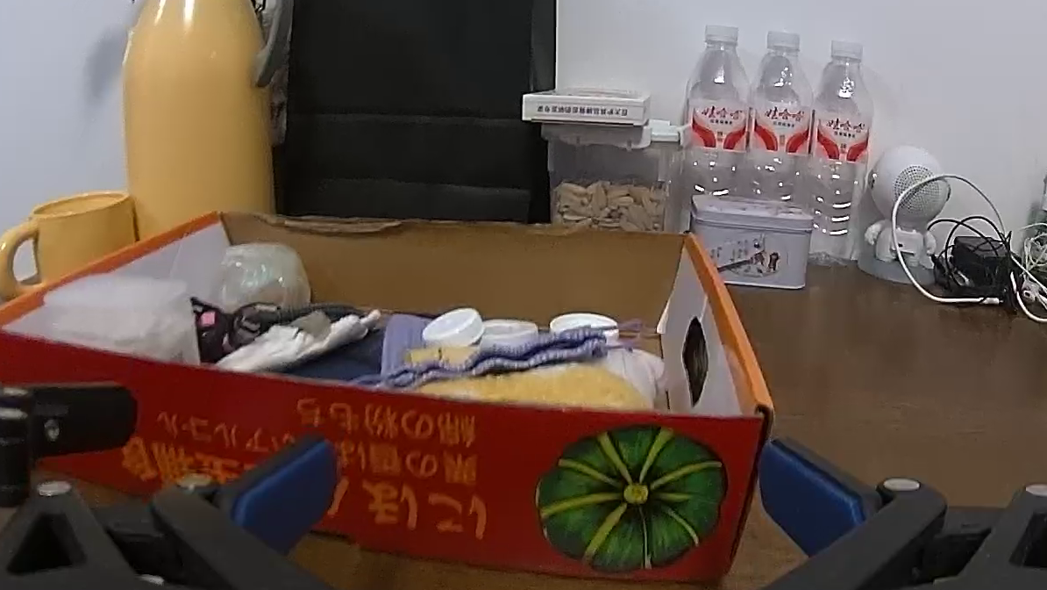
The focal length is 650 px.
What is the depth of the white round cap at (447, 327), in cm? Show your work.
Real span ≈ 3.0 cm
Opposite edges: (424, 327), (485, 327)
Span in the image = 485 − 424 = 61 px
Distance from the camera = focal length × real span / span in the image = 650 × 3.0 / 61 = 32.0 cm
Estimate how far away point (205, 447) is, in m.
0.205
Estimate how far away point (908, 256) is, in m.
0.580
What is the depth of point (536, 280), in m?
0.410
